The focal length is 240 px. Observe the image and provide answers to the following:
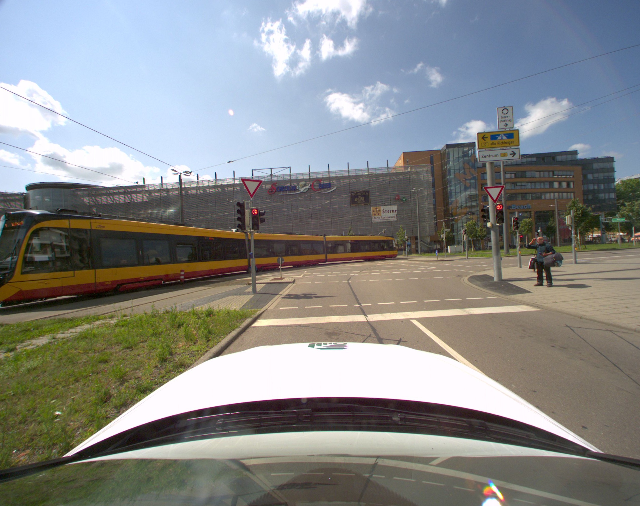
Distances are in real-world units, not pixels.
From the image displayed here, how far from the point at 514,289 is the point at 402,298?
407 cm

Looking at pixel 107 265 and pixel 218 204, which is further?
pixel 218 204

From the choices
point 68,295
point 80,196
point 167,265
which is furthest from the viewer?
point 80,196

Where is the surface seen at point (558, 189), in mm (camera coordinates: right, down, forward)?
(68351, -17941, 70027)

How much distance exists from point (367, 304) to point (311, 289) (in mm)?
3303

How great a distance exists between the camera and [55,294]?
8.59 meters

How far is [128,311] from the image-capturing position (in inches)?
266

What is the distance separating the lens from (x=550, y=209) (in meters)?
69.5

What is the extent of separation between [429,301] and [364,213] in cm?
5902

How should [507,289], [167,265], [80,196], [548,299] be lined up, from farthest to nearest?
[80,196], [167,265], [507,289], [548,299]

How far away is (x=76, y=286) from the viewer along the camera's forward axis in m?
9.09

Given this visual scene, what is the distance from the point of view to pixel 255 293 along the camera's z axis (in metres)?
8.94

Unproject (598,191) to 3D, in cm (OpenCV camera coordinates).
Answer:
(8534, -1849, 7461)

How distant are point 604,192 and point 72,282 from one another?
11858 cm

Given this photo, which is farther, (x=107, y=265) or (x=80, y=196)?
(x=80, y=196)

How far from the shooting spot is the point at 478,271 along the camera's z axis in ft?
47.6

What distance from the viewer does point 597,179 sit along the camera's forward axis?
245 ft

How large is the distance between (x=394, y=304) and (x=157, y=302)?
7669 mm

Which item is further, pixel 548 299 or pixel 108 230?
pixel 108 230

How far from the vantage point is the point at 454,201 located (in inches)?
2578

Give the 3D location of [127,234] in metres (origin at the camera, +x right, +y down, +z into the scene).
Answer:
(-9.03, -0.77, 10.99)

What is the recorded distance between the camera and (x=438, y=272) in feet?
47.9

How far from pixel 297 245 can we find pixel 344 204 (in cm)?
3951
